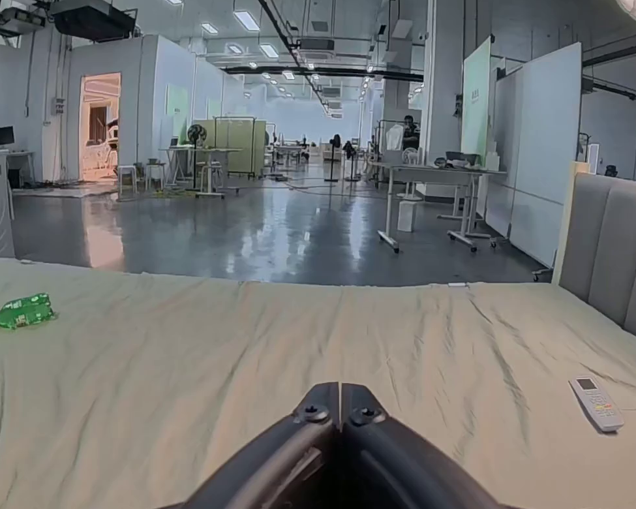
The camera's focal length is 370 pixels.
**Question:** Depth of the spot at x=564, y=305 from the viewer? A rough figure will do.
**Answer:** 0.84 m from the camera.

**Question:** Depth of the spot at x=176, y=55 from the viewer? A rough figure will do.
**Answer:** 6.38 m from the camera.

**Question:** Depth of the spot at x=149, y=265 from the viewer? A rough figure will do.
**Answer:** 2.58 m from the camera.

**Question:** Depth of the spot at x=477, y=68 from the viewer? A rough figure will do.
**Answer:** 3.56 m from the camera.

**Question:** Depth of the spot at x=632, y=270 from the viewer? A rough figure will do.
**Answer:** 0.65 m from the camera.

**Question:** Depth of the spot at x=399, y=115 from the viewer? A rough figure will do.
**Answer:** 6.78 m from the camera.

